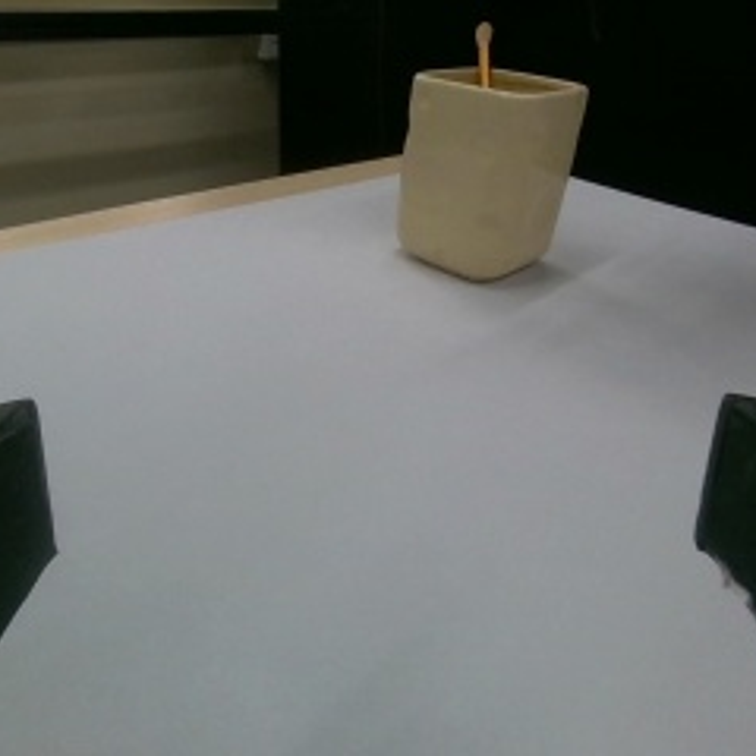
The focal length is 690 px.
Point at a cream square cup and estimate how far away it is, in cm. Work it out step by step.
Position in the image: (489, 149)
Edges: (405, 159), (563, 188)
Size in pixels = sqrt((563 - 405)^2 + (188 - 159)^2) = 161 px
Physical size: about 9.6 cm
Distance from the camera = focal length * physical size / size in pixels = 690 * 9.6 / 161 = 41.1 cm
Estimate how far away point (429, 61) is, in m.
1.312
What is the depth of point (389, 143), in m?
1.482
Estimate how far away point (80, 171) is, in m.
1.583
